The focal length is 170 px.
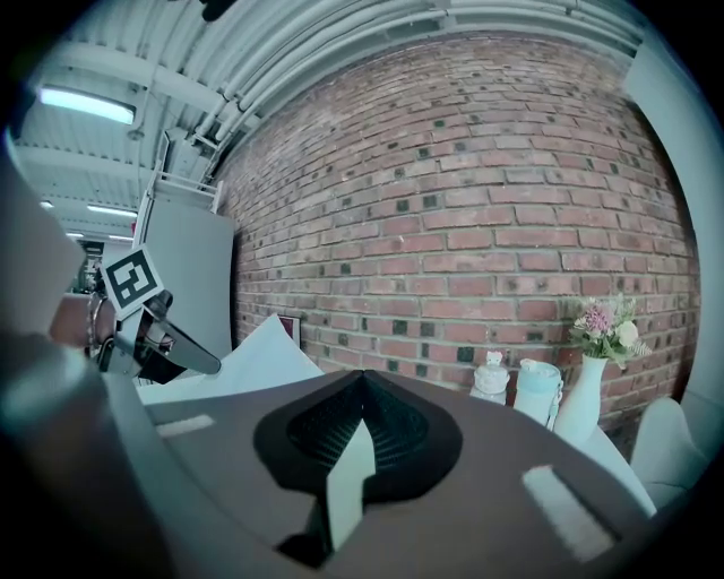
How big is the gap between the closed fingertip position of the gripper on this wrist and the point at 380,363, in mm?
419

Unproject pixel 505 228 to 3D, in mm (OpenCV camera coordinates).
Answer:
(344, -142, 337)

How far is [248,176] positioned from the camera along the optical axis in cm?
96.9

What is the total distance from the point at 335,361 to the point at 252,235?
0.824 metres

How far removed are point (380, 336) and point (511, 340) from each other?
0.347 m

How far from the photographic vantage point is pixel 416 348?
43.6 centimetres

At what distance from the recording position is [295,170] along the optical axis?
2.292 feet

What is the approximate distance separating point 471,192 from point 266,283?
882 mm

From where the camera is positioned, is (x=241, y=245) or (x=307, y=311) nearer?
(x=307, y=311)

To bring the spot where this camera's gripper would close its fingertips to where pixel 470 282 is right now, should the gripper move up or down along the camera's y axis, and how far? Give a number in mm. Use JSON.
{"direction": "up", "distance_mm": 64}

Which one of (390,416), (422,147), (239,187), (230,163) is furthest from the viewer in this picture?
(230,163)

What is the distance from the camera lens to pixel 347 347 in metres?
0.538

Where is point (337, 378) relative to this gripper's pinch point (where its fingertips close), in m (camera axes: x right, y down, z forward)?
(-0.009, 0.001, -0.014)

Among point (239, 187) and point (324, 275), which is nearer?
point (324, 275)

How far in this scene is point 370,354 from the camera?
500mm

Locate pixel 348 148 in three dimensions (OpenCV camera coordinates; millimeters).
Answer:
(-60, -536, 555)

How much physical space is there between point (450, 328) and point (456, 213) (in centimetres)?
29.8

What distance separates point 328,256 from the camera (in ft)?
1.910

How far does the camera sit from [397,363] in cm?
45.9

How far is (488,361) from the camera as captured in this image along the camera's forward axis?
0.283 meters

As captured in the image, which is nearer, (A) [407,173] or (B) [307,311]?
(A) [407,173]

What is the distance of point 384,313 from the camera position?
483 millimetres

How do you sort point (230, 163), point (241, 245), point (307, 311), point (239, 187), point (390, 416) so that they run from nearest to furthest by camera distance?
point (390, 416) → point (307, 311) → point (241, 245) → point (239, 187) → point (230, 163)

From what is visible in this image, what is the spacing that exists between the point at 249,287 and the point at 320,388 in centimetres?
99.0

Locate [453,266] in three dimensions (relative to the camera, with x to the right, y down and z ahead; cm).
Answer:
(22.2, -5.1, 39.9)

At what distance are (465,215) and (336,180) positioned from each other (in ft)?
1.528

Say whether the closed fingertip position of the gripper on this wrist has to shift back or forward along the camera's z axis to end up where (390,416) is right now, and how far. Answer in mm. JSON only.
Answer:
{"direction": "back", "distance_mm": 32}
